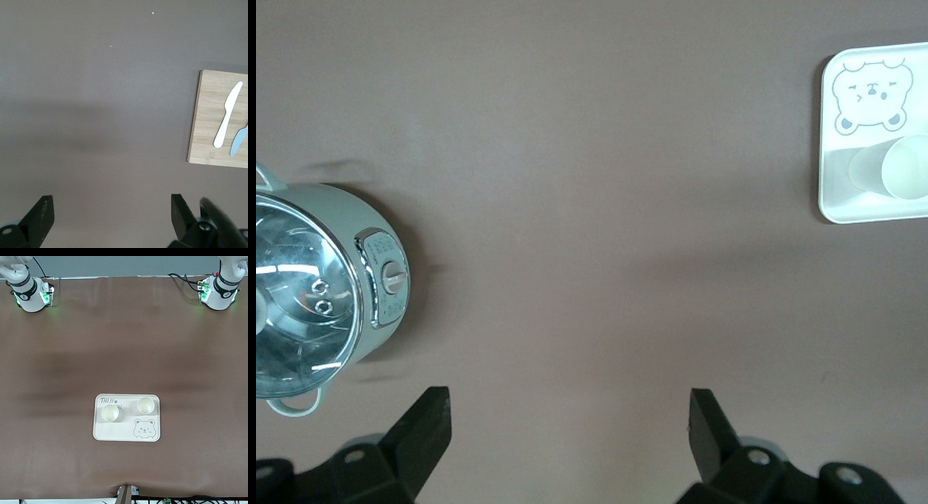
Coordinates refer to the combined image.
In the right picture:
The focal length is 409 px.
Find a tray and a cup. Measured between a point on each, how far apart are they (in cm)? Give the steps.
Tray: at (877, 213), depth: about 55.4 cm
Cup: at (907, 167), depth: about 50.1 cm
Difference in the image plane: about 5.2 cm
Depth difference = 55.4 - 50.1 = 5.3 cm
Distance = sqrt(difference in the image plane^2 + depth difference^2) = sqrt(5.2^2 + 5.3^2) = 7.4 cm
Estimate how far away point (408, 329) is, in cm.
60.0
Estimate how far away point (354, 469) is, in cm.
9.9
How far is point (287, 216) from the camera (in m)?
0.471
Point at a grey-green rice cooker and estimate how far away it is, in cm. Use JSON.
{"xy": [320, 294], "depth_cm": 49.8}
